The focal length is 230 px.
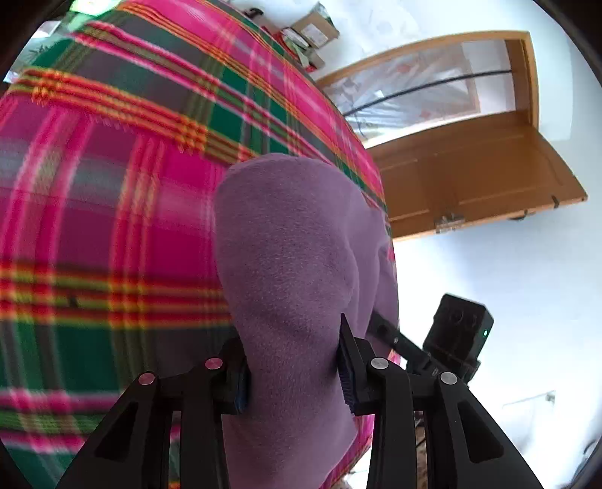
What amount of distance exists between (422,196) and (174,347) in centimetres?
149.5

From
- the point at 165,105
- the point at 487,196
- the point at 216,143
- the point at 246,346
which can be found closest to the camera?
the point at 246,346

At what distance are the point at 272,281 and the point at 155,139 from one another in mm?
131

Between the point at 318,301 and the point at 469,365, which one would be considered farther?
the point at 469,365

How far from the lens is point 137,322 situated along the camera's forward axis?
0.336 feet

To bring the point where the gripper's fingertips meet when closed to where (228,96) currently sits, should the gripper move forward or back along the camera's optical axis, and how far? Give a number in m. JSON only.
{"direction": "forward", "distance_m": 0.053}

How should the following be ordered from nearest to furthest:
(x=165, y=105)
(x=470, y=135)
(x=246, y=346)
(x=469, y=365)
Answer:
1. (x=246, y=346)
2. (x=165, y=105)
3. (x=469, y=365)
4. (x=470, y=135)

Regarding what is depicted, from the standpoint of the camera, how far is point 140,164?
0.112 meters

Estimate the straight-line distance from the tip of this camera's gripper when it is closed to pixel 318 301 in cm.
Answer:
4.3

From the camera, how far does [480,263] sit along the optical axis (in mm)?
1137

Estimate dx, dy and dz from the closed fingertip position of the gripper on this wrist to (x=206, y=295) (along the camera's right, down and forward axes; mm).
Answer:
(-62, -10, 14)

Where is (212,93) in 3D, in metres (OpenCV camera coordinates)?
(-0.082, -0.154, 0.166)

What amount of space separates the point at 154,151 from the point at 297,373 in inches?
6.09

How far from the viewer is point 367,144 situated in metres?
1.853

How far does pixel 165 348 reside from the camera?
11.4 centimetres

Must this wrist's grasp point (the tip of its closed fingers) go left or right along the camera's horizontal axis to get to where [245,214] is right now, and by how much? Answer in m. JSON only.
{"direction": "left", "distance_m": 0.021}

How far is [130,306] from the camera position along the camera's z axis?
3.99 inches

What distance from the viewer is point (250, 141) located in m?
0.203

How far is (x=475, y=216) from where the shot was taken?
988 mm

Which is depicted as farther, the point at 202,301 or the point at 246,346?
the point at 202,301

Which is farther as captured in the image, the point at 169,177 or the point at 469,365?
the point at 469,365

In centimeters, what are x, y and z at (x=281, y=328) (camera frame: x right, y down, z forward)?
(-0.7, 2.6, 8.4)

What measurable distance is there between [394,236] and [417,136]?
101.2 cm

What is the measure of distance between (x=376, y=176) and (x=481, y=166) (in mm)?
1103

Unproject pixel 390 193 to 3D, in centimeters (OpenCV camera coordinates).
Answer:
(61.0, -44.1, 145.1)

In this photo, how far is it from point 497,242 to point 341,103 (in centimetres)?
149.7

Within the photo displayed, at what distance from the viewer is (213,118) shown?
166 mm
